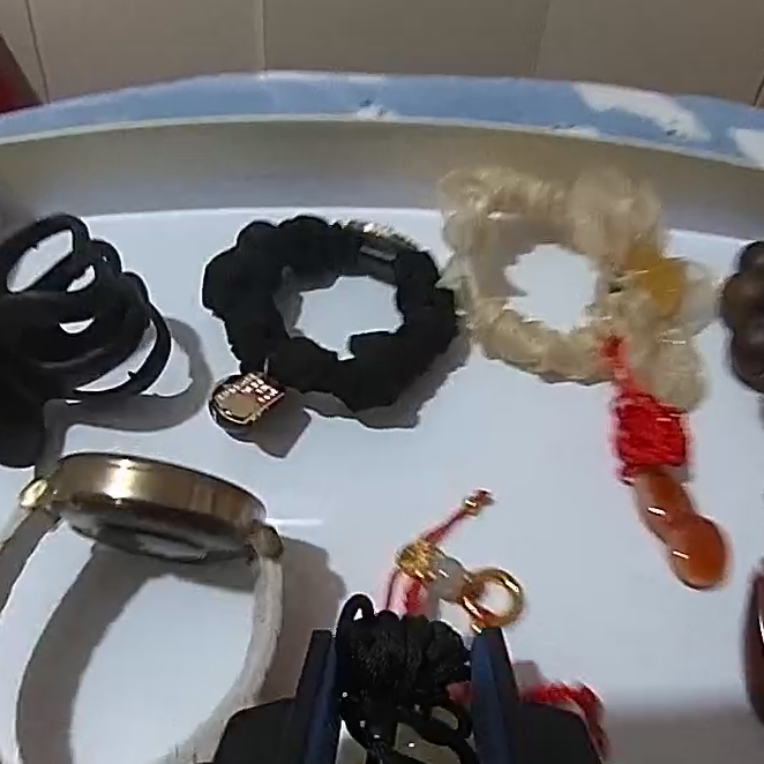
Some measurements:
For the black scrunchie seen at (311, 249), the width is 2.5in.
